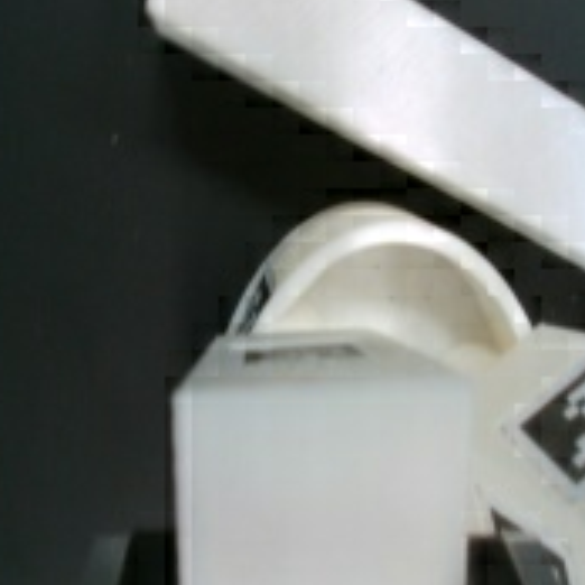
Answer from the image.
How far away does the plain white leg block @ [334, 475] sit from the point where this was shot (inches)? 2.8 inches.
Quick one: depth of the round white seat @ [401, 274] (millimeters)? 134 millimeters.
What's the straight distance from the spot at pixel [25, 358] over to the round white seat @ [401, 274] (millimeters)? 108 millimeters.
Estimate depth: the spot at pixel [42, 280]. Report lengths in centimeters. 15.2 centimeters.
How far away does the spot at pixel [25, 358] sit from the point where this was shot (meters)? 0.154 meters.
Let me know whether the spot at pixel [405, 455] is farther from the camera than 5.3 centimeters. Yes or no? Yes.
